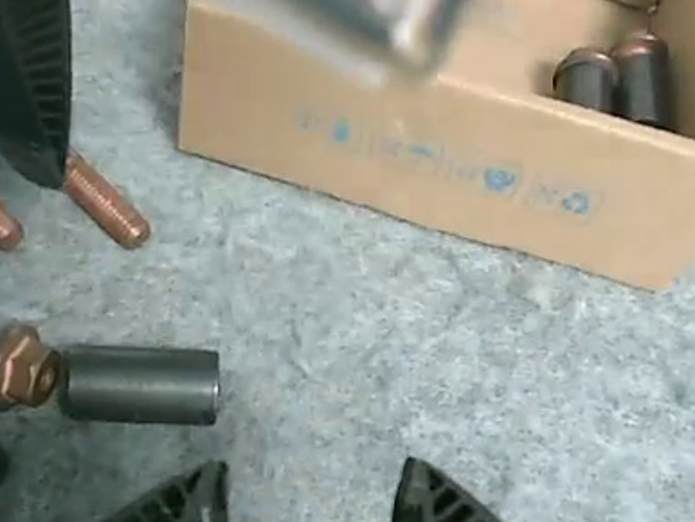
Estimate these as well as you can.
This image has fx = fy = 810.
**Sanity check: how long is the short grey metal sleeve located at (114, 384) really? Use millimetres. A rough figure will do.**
Around 34 mm

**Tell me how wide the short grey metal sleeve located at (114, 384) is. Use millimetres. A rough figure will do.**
Around 18 mm

